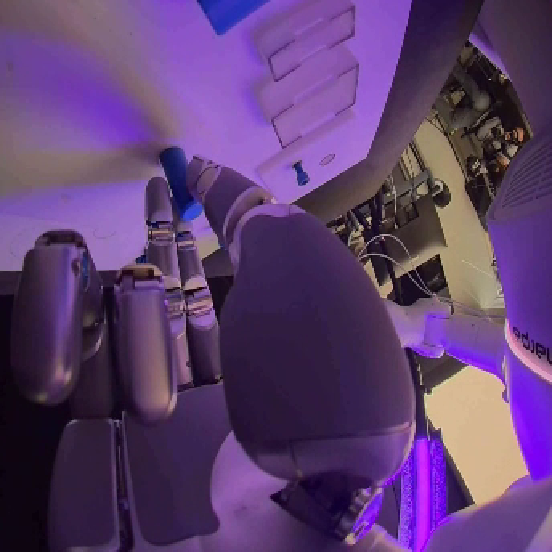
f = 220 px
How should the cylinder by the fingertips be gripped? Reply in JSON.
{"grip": "pinch between thumb and fingers", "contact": "curved sides", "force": "gentle but firm"}
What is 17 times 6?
17 times 6 is 102.
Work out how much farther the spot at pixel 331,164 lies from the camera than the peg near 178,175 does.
172 millimetres
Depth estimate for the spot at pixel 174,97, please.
93 millimetres
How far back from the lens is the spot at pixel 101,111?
71 millimetres
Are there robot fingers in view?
Yes, several jointed ones
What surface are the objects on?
A smooth, pale tabletop under purple light
